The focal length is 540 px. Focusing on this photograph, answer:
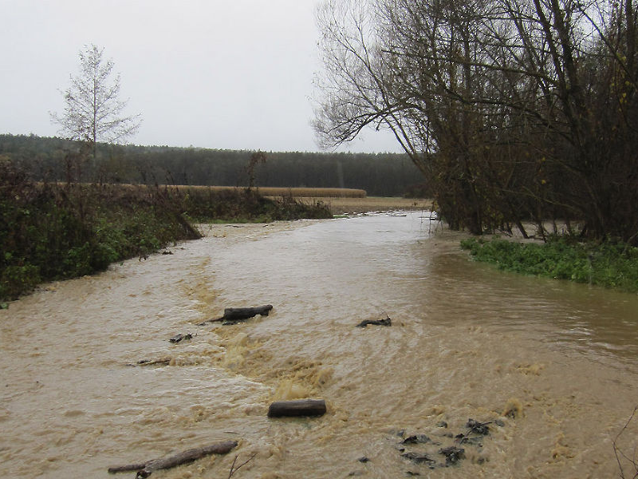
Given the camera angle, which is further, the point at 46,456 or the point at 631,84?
the point at 631,84

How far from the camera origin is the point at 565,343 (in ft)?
16.2

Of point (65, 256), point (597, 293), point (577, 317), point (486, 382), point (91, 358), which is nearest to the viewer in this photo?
point (486, 382)

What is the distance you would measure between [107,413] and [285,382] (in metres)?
1.30

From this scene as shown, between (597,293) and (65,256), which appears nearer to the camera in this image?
(597,293)

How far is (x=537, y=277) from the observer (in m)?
8.78

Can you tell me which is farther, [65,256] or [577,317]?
[65,256]

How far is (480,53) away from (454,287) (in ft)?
19.3

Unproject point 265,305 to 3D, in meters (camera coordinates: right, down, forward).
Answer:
(-0.66, 0.82, 6.74)

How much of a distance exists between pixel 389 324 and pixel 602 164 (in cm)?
686

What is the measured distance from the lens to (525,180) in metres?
12.9

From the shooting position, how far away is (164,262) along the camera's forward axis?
1149 centimetres

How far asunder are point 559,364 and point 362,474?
2.29 metres

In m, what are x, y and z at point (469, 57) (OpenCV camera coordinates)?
(3.30, -4.00, 11.99)

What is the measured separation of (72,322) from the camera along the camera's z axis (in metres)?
6.43

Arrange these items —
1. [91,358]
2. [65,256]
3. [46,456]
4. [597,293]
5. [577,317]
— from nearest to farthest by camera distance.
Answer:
[46,456], [91,358], [577,317], [597,293], [65,256]

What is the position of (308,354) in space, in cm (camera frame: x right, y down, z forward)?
(-10, 103, 492)

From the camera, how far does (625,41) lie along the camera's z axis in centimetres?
967

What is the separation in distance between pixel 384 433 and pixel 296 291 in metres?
4.60

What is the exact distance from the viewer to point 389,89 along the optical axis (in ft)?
51.7

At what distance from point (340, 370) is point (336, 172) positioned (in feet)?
214

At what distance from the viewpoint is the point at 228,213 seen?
27.4 m

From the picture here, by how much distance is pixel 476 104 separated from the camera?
457 inches
